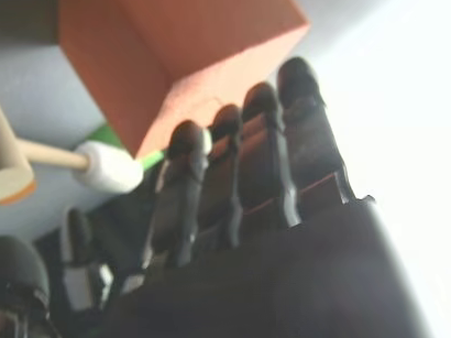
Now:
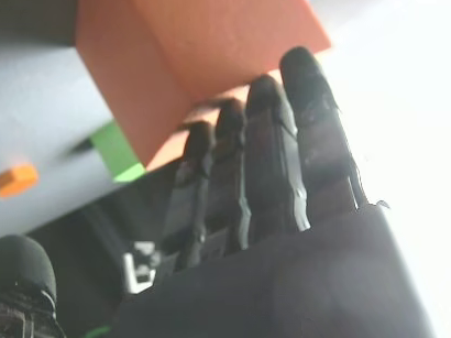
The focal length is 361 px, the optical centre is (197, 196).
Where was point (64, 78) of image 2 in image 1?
[54, 80]
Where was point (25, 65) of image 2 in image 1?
[14, 67]
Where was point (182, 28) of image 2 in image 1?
[158, 14]
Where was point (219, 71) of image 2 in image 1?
[196, 52]
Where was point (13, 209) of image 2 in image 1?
[15, 219]
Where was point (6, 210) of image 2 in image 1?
[7, 220]
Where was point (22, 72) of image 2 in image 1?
[12, 74]
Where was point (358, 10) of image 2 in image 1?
out of view
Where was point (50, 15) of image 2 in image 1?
[34, 16]
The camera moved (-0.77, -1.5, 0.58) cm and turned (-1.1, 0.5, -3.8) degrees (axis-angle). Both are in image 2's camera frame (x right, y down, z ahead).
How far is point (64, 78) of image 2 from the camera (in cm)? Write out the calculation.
In image 1: (54, 80)
Lens distortion: small
Without the rotation = (54, 80) rotated by (1.1, -0.5, 3.8) degrees = (58, 62)
Shift in y = 62 - 78 = -16 px
Pixels from centre = 62 - 196 = -134 px
Depth = (focal length * move down - pixels from centre * move ahead) / shift = (361 * (-1.5) - (-134) * 0.58) / (-16) = (-541.5 - (-77.72)) / (-16) = -463.78 / (-16) = 29.0 cm
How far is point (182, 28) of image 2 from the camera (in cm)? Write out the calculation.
In image 1: (158, 14)
Lens distortion: small
Without the rotation = (158, 14) rotated by (1.1, -0.5, 3.8) degrees = (167, 3)
Shift in y = 3 - 28 = -25 px
Pixels from centre = 3 - 196 = -193 px
Depth = (focal length * move down - pixels from centre * move ahead) / shift = (361 * (-1.5) - (-193) * 0.58) / (-25) = (-541.5 - (-111.94)) / (-25) = -429.56 / (-25) = 17.2 cm
